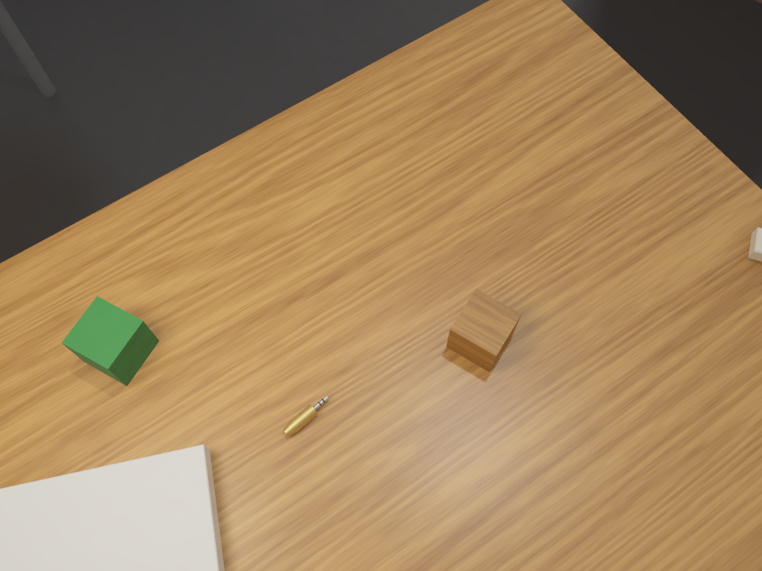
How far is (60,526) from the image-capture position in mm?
497

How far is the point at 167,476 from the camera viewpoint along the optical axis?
20.10 inches

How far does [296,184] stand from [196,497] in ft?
0.891

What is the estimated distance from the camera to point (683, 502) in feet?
1.704

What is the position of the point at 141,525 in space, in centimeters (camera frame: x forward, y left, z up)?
(49.7, 16.2, -16.3)

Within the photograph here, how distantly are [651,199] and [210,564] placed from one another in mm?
450

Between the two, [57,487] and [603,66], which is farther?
[603,66]

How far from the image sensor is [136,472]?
0.512 meters

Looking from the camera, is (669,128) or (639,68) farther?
(639,68)

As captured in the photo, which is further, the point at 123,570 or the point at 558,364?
the point at 558,364

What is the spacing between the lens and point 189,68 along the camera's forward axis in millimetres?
1560

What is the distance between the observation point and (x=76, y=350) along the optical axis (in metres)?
0.527

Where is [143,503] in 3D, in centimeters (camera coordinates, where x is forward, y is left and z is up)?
(50.3, 16.3, -15.0)

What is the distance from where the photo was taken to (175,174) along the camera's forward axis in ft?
2.094

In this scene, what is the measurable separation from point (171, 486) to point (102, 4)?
1.448m

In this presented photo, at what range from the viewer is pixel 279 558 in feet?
1.661

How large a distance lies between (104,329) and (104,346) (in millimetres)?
14
